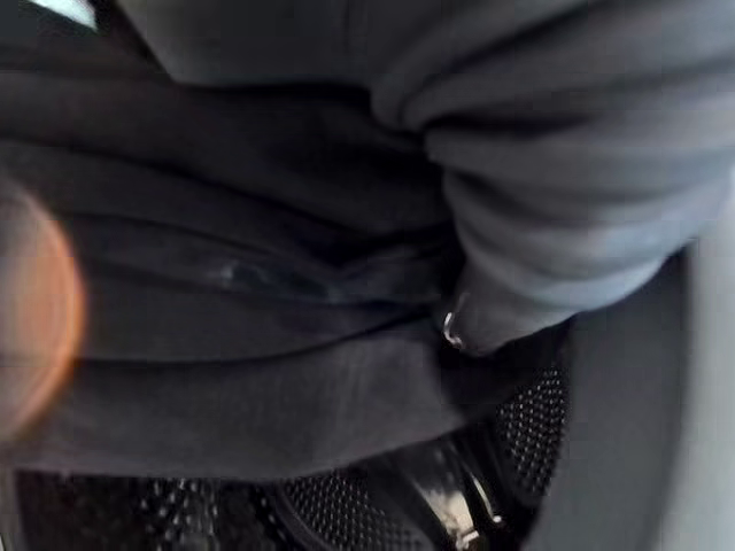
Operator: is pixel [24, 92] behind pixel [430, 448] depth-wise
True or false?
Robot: false
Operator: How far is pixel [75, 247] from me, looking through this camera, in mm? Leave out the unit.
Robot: 82
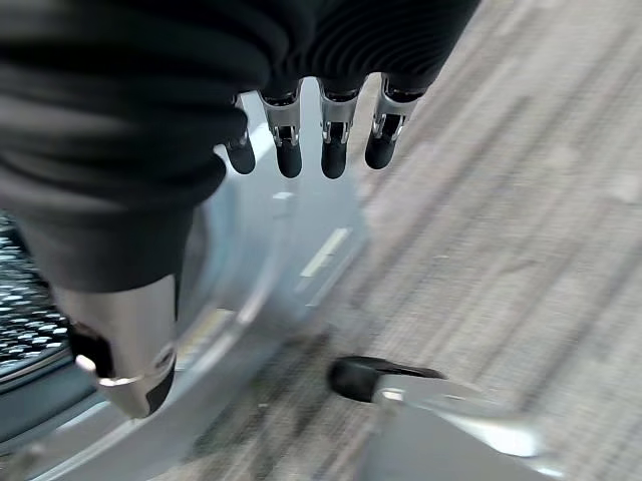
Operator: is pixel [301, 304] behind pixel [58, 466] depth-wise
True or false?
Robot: true
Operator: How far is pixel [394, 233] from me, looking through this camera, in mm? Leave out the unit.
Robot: 562
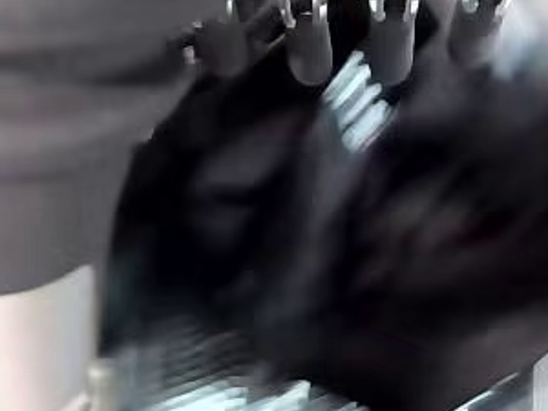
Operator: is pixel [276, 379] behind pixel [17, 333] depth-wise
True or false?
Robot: true
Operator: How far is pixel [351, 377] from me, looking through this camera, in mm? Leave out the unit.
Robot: 121
